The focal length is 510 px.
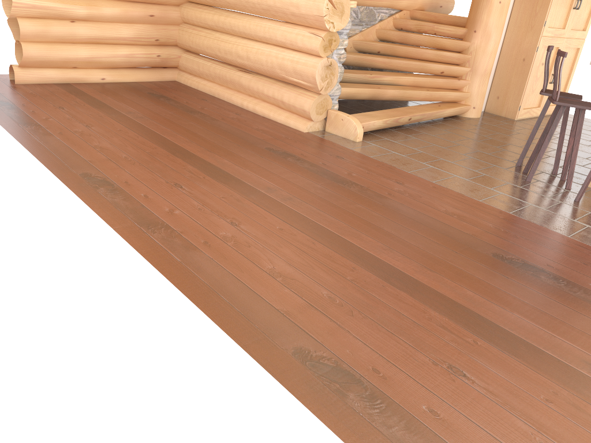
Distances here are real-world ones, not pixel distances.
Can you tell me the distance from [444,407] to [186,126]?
14.7ft

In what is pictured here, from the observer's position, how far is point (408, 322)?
282 centimetres

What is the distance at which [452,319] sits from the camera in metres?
2.89

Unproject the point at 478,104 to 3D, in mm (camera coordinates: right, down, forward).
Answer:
(2913, -1873, 8163)

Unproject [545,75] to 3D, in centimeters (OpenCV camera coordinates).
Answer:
(270, -158, 553)

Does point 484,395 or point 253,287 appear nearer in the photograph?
point 484,395

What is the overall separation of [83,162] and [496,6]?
6342mm

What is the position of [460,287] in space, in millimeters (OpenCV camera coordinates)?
(1043, 417, 3228)

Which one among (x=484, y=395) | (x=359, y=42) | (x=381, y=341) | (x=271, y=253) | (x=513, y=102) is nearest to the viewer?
(x=484, y=395)

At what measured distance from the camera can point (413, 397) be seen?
2289mm

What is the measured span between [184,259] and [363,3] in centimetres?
602

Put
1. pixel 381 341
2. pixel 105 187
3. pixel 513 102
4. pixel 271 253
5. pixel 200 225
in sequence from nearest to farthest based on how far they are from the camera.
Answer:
pixel 381 341
pixel 271 253
pixel 200 225
pixel 105 187
pixel 513 102

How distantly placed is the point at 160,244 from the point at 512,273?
7.74 ft

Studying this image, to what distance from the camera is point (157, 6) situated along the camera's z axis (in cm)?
754

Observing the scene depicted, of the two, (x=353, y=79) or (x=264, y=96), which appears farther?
(x=353, y=79)

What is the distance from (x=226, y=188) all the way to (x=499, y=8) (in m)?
5.70

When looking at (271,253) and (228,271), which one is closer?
(228,271)

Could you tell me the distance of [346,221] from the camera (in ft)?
13.0

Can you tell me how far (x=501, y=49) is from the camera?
27.7ft

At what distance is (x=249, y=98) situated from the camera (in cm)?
695

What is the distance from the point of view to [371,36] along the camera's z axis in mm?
8135

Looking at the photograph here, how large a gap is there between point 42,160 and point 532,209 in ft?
14.3

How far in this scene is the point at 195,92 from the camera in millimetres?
7518
